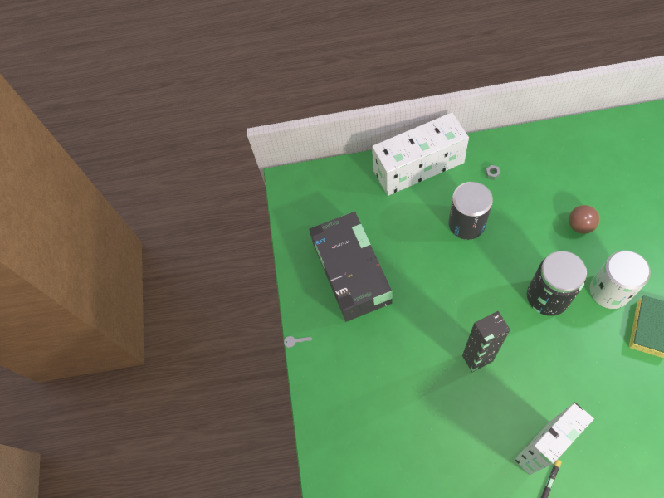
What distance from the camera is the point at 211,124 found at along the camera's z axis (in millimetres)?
2629

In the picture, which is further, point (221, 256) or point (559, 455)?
point (221, 256)

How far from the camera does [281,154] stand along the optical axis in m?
1.364

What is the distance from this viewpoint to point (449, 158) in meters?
1.306

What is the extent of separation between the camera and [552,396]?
1.132m

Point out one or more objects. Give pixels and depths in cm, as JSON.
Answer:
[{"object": "box", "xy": [419, 153], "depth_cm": 125.7}, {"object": "ball", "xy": [583, 219], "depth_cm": 121.2}, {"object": "jar", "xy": [556, 283], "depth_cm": 108.1}, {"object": "can", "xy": [619, 279], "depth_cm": 109.7}]

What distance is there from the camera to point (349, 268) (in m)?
1.196

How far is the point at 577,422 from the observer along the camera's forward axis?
94.3 centimetres

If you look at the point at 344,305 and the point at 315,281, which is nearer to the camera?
the point at 344,305

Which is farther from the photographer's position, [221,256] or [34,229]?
[221,256]

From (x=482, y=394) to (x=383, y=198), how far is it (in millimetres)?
443

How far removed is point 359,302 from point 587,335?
424 mm

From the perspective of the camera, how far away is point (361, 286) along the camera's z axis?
3.867 feet

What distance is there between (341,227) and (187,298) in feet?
4.021

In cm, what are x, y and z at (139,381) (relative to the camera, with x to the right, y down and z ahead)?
(-66.4, 45.8, 219.6)

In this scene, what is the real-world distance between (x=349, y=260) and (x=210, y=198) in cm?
139.0

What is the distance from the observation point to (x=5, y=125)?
5.028ft

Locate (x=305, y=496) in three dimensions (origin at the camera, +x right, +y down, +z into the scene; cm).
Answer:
(-4.7, 42.8, 109.8)
